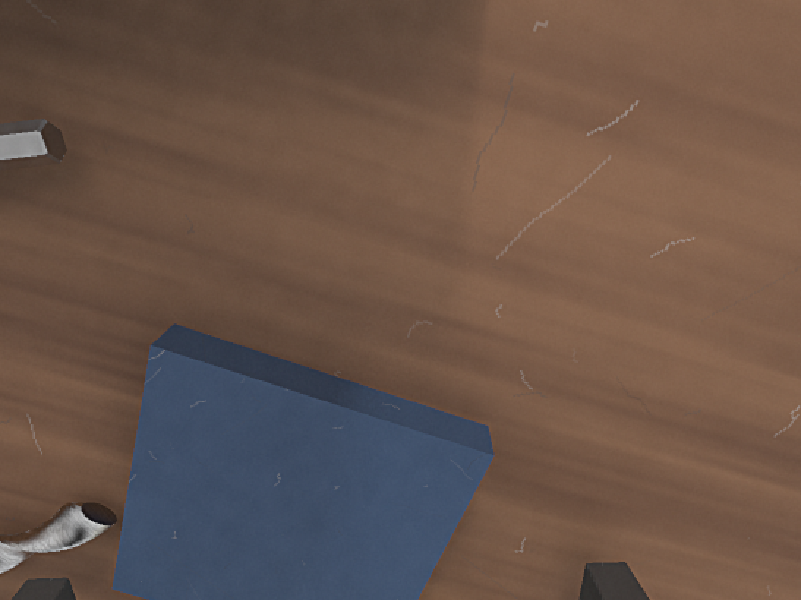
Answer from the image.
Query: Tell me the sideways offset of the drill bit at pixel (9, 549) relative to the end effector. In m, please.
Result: 0.068 meters to the left.
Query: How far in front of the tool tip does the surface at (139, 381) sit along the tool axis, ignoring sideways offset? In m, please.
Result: 0.015 meters.
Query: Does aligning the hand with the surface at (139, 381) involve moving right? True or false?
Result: False.
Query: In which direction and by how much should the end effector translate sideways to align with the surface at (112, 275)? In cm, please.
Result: 3.7 centimeters to the left.
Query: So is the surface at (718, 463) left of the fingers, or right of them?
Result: Right.
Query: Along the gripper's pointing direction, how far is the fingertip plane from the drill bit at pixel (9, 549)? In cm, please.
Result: 1.0 centimeters.
